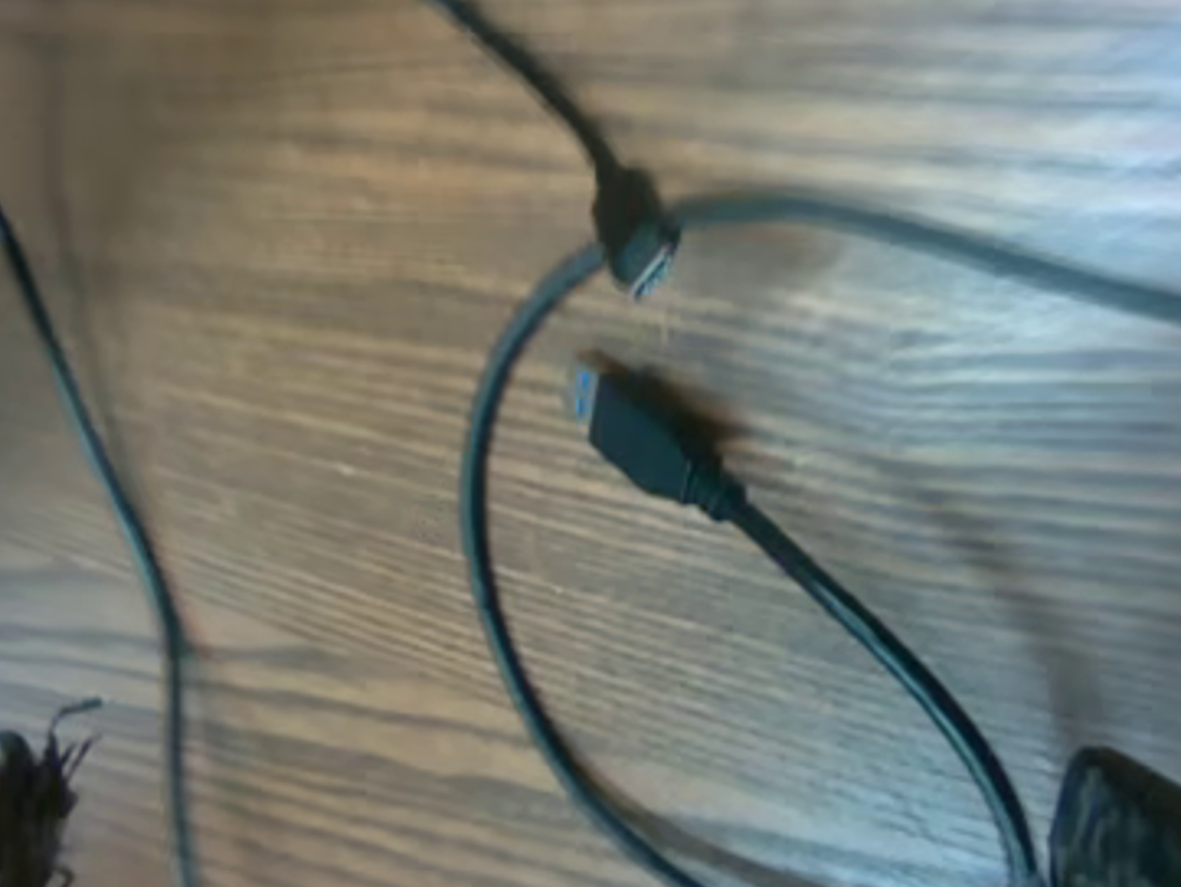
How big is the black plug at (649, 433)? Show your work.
Physical size ≈ 4.3 cm
Edges: (579, 371), (736, 510)
Apparent size = sqrt((736 - 579)^2 + (510 - 371)^2) = 210 px
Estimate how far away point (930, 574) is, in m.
0.182
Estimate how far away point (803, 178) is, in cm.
18.7
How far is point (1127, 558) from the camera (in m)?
0.165
